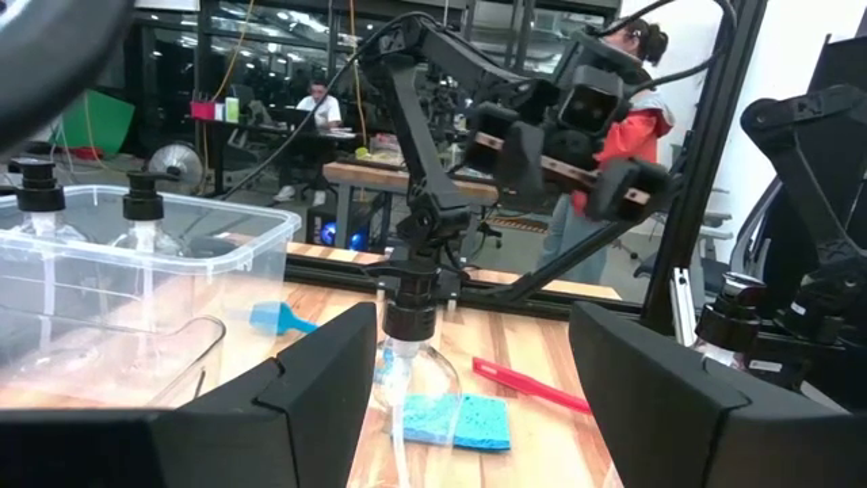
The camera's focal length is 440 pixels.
The camera is separated from the sponge at (482, 422) by 38.8 cm.
In the eye-in-hand camera, the up/down gap between the gripper's aim and the sponge at (482, 422) is 22.3 cm down.
The approach-axis offset between the TCP and the black bottle cap at (41, 191) is 23.2 cm.
